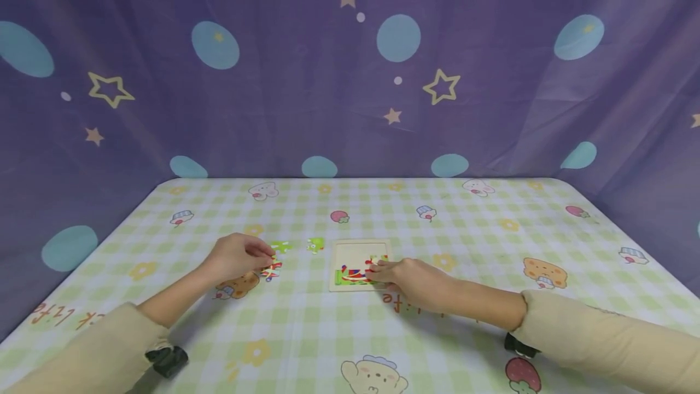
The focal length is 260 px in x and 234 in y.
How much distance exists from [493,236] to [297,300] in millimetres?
377

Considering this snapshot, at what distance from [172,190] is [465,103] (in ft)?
2.201

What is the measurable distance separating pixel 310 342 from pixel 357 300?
87mm

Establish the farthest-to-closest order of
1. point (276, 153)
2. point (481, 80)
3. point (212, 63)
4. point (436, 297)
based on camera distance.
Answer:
1. point (276, 153)
2. point (481, 80)
3. point (212, 63)
4. point (436, 297)

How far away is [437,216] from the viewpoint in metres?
0.545

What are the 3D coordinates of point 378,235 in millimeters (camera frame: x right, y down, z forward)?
(41, 82, 499)

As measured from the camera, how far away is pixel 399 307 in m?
0.387

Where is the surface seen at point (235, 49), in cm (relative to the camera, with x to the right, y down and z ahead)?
(-19.8, -26.7, 42.4)

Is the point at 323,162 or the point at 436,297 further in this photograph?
the point at 323,162

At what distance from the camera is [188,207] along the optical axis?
55.5cm

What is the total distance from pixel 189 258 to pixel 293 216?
0.640ft

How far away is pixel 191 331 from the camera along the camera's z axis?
35.3 cm

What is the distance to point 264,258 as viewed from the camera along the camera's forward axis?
43.0cm

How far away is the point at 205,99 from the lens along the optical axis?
0.493 m

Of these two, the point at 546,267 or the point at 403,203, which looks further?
the point at 403,203

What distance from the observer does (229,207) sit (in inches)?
21.85

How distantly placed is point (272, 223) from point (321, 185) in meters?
0.158

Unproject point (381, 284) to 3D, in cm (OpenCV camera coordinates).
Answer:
(3.8, 15.3, 41.3)

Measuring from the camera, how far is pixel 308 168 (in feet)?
2.033

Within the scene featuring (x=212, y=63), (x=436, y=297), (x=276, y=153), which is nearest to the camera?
(x=436, y=297)

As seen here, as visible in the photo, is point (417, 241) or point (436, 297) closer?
point (436, 297)

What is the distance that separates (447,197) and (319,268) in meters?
0.339

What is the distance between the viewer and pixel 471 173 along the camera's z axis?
642 millimetres
